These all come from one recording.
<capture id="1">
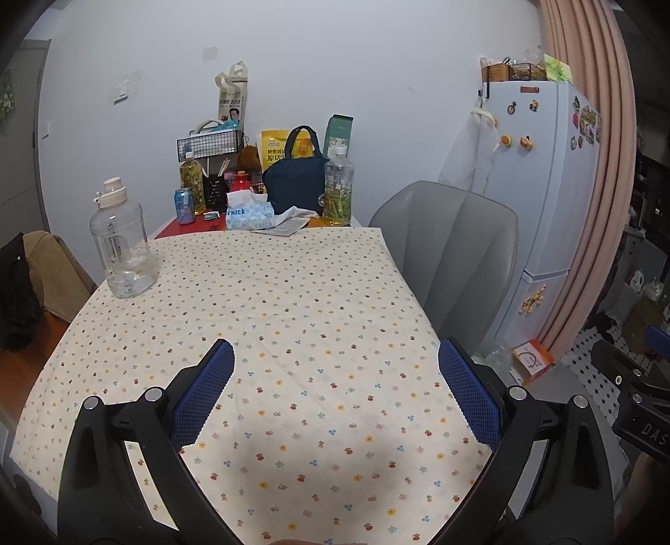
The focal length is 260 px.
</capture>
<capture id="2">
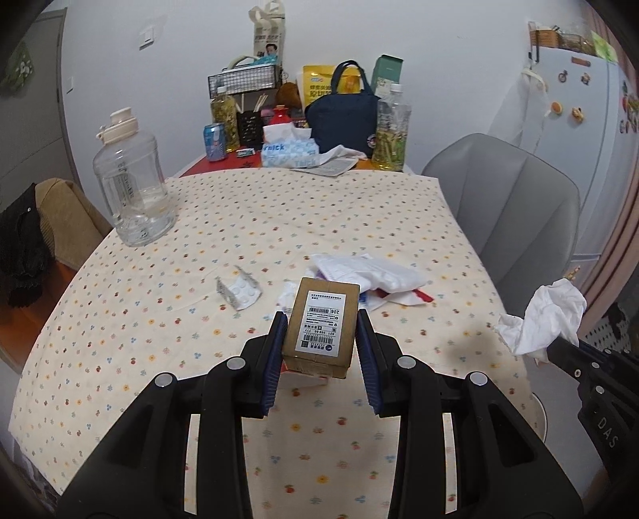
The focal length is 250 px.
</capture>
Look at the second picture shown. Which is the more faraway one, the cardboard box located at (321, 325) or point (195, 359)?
Point (195, 359)
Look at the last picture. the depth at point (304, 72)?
64.8 centimetres
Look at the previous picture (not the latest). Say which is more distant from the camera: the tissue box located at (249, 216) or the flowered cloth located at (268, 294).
The tissue box
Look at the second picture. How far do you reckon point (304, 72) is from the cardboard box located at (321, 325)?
83.4 centimetres
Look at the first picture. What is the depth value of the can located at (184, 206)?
71.3 centimetres
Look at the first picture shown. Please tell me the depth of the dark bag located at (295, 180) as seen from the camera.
76.1 centimetres
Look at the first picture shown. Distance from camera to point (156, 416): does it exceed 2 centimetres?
Yes
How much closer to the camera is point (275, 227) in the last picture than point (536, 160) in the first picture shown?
38.1 centimetres
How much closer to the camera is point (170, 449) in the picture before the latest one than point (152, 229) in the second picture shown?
30.1 centimetres
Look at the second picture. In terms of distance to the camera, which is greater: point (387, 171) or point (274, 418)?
Point (387, 171)
